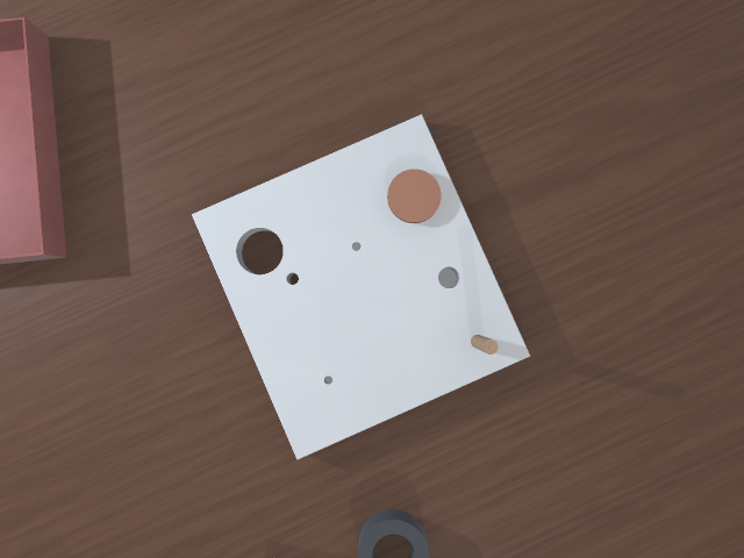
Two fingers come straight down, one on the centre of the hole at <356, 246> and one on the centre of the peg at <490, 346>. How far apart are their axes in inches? approx. 5 in
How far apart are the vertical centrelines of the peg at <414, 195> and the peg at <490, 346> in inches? approx. 5 in
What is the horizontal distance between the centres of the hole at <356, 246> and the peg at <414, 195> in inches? approx. 2 in
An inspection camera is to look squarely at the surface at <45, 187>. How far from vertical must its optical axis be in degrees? approx. 90 degrees
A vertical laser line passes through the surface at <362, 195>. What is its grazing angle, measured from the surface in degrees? approx. 90 degrees
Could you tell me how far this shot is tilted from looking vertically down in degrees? approx. 2 degrees
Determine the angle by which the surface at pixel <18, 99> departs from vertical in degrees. approx. 90 degrees
